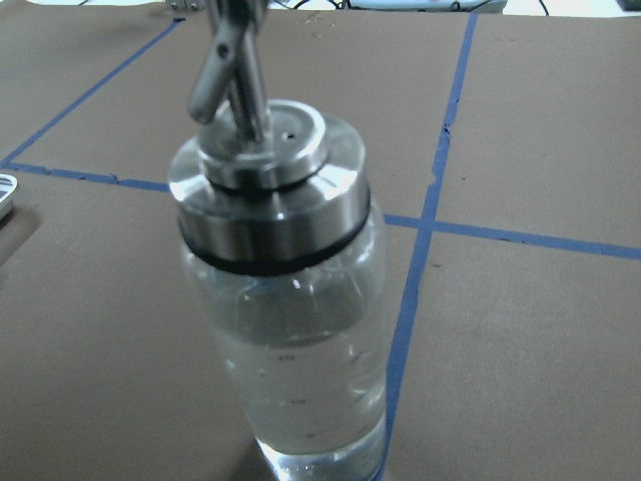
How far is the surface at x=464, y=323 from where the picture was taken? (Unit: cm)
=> Around 27.2 cm.
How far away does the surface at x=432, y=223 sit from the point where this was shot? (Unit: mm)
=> I'd estimate 333 mm.
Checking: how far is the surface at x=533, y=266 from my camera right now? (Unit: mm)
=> It's 298 mm away.
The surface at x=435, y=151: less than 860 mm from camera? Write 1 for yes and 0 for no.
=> 1
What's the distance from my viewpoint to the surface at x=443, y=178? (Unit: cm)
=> Roughly 36.8 cm.
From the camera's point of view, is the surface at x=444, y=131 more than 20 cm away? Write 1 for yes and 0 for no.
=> 1
